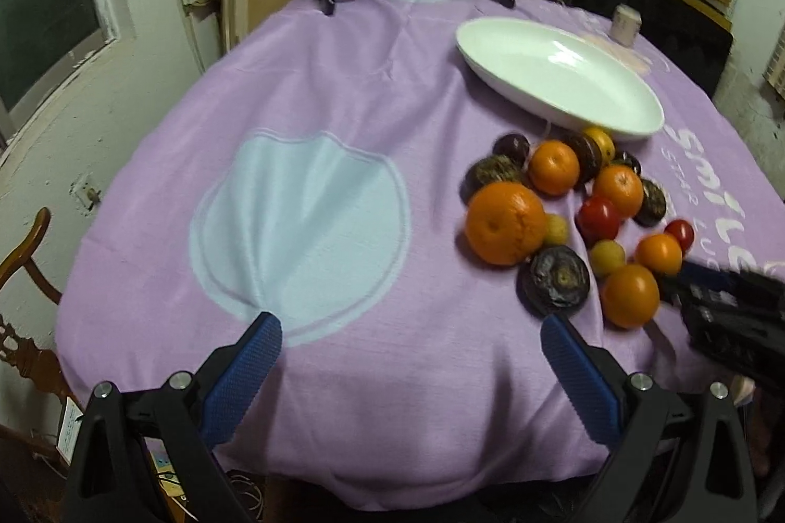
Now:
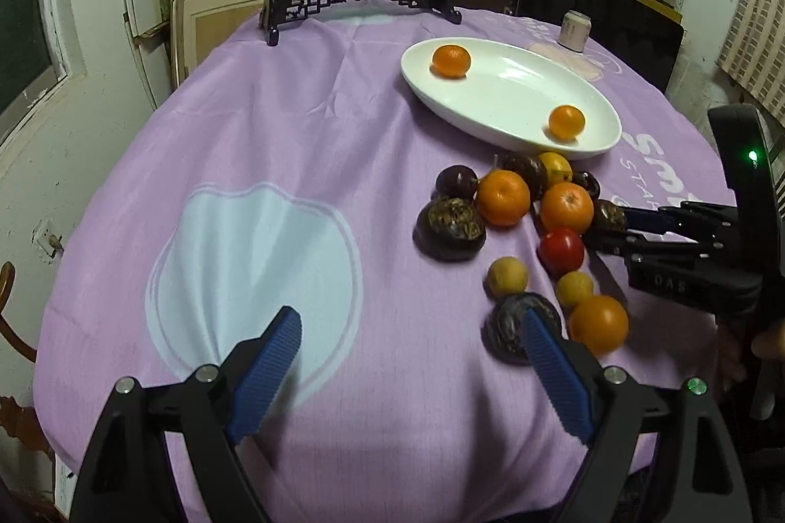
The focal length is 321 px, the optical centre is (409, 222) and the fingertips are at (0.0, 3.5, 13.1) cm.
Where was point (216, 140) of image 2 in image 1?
[273, 93]
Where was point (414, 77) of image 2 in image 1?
[469, 49]
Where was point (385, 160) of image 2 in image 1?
[440, 120]
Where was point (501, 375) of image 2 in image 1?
[531, 328]
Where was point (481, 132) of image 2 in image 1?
[532, 105]
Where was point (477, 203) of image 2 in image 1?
[529, 167]
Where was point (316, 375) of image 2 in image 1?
[355, 305]
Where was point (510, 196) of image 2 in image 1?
[561, 166]
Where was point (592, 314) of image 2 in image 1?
[624, 282]
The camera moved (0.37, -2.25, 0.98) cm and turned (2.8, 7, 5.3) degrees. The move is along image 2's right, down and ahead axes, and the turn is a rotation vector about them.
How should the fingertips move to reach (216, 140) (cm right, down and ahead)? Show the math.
In image 1: (273, 93)
Lens distortion: too large to triangulate
Estimated depth ≈ 25.1 cm
Right of the camera ≈ -17.8 cm
Down from the camera ≈ -7.6 cm
From the fingertips = (right, down, depth) − fingertips = (-17.8, -7.6, 25.1) − (0.0, 3.5, 13.1) = (-17.8, -11.1, 12.0) cm
Between the fingers? no
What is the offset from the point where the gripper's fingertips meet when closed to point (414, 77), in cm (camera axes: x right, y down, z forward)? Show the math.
In image 1: (469, 49)
Lens distortion: too large to triangulate
Estimated depth ≈ 31.1 cm
Right of the camera ≈ 0.5 cm
Down from the camera ≈ -15.2 cm
From the fingertips = (right, down, depth) − fingertips = (0.5, -15.2, 31.1) − (0.0, 3.5, 13.1) = (0.5, -18.7, 18.0) cm
Between the fingers? no
